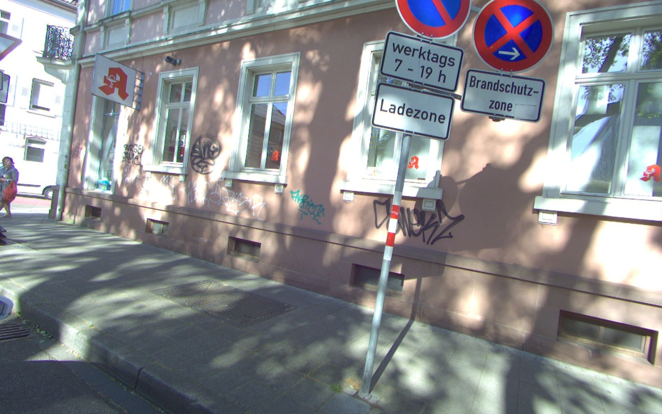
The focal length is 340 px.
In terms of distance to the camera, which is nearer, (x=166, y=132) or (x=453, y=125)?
(x=453, y=125)

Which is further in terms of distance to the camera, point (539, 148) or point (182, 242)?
point (182, 242)

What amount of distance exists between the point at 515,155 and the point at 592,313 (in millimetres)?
1775

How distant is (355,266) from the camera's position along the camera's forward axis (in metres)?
4.89

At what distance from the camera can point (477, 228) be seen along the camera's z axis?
162 inches

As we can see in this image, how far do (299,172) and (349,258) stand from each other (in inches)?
62.7

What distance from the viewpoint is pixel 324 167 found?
205 inches

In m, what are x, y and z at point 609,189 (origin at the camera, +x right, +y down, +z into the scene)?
(3.25, -0.30, 3.99)

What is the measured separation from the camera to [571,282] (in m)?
3.54

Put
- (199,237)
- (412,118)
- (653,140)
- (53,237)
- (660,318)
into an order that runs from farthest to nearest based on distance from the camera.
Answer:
(53,237), (199,237), (653,140), (660,318), (412,118)

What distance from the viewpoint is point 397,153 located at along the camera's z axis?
482cm

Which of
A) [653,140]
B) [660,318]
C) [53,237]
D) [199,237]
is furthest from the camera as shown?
[53,237]

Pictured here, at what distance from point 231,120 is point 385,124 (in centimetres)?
465

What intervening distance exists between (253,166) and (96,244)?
356 centimetres

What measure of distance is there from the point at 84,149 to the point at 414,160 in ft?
28.8

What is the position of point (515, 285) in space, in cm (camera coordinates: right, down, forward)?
(204, 75, 380)

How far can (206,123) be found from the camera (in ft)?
21.8

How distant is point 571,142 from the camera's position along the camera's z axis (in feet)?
12.5

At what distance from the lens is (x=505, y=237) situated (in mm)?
3968

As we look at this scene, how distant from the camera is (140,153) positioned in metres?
7.70

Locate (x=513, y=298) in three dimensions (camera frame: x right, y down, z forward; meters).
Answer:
(2.02, 0.88, 3.79)

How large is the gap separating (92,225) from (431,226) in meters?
8.31

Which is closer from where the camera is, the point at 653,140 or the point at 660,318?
the point at 660,318
